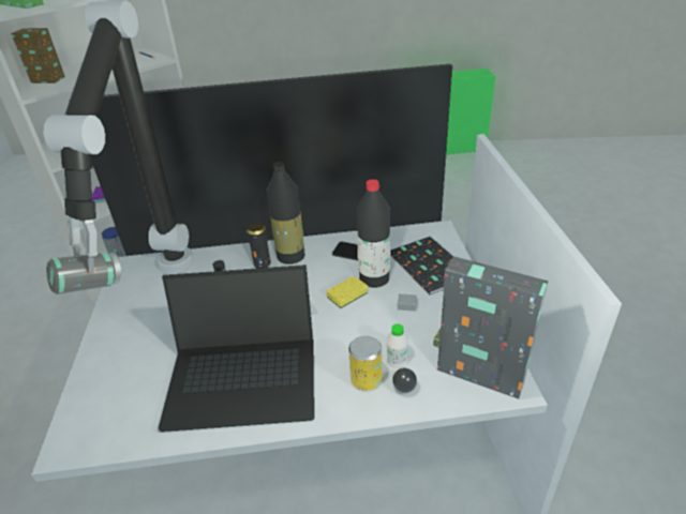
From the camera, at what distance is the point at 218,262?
1.317 meters

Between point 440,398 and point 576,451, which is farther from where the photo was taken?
point 576,451

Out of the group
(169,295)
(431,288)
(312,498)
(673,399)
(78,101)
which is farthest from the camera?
(673,399)

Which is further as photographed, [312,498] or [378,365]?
[312,498]

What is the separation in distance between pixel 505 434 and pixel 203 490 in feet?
3.171

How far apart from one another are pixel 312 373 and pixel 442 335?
31.4 centimetres

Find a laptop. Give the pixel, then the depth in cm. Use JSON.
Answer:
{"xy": [240, 349], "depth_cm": 131.7}

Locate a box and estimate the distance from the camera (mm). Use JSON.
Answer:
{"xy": [489, 324], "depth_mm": 1091}

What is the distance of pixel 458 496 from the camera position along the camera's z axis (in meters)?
1.641

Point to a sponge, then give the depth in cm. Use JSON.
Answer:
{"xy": [346, 291], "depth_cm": 144.8}

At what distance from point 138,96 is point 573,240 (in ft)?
7.067

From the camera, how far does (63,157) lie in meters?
1.102

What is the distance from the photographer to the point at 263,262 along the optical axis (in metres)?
1.574

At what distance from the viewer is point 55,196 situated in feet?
6.520

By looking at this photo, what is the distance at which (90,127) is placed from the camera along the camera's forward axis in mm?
1100

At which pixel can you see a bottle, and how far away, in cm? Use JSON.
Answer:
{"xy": [285, 216], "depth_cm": 150.1}

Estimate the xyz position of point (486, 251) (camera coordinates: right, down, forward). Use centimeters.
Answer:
(43.7, -1.8, 162.9)

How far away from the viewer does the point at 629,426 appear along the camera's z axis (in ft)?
5.920

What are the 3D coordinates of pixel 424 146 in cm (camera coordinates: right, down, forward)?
(26.4, -35.8, 172.2)

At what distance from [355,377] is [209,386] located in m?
0.338

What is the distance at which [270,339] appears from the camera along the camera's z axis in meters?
1.316
